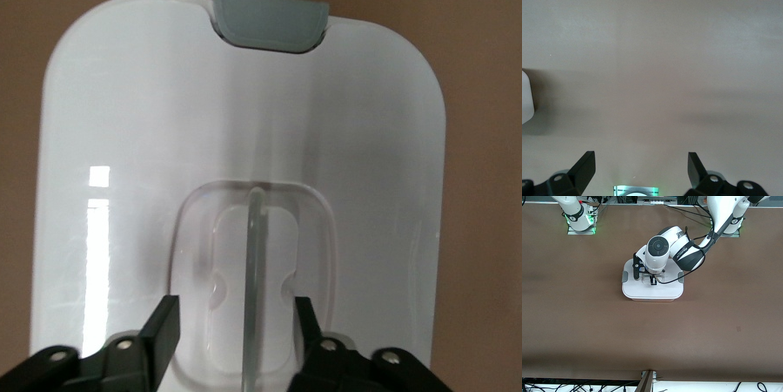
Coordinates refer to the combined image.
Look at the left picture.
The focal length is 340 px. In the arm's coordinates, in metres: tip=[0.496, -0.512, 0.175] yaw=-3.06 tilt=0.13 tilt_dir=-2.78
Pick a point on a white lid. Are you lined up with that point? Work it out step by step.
White lid: at (150, 148)
Where the gripper would land: (231, 286)
Offset right in the image ≈ -0.045 m
Offset up in the image ≈ 0.084 m
Image right, in the arm's axes = (cos(yaw), sin(yaw)) = (cos(-3.06), sin(-3.06)) = (-0.997, -0.082)
Image up, in the arm's axes = (-sin(yaw), cos(yaw)) = (0.082, -0.997)
Move = offset right × image right + offset up × image up = -0.045 × (-0.997, -0.082) + 0.084 × (0.082, -0.997) = (0.052, -0.080) m
New position = tip + move = (0.496, -0.512) + (0.052, -0.080) = (0.548, -0.592) m
Length of the move = √(0.052² + (-0.080)²) = 0.095 m
Lined up (within 0.02 m)? 0.095 ≥ 0.02, so no
